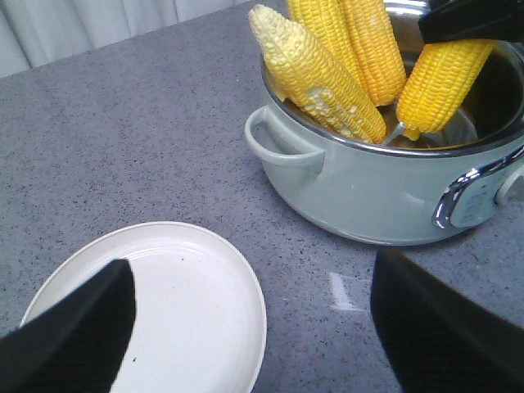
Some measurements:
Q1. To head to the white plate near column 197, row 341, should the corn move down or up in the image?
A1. Down.

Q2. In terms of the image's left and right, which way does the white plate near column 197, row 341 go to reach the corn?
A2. Right.

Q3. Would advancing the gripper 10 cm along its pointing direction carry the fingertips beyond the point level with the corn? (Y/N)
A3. N.

